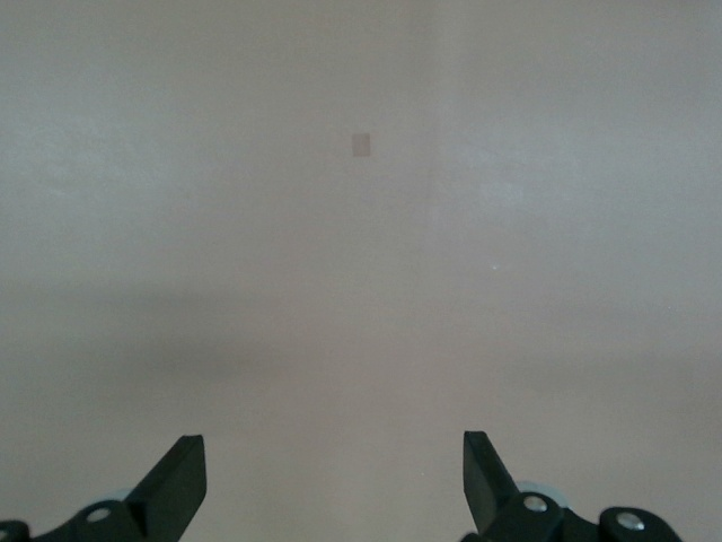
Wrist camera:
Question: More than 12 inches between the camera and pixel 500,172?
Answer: Yes.

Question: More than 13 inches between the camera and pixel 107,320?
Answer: Yes.

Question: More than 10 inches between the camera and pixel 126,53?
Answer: Yes.

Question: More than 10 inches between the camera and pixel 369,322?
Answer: Yes.

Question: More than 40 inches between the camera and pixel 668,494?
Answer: No.

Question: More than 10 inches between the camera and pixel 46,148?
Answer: Yes.

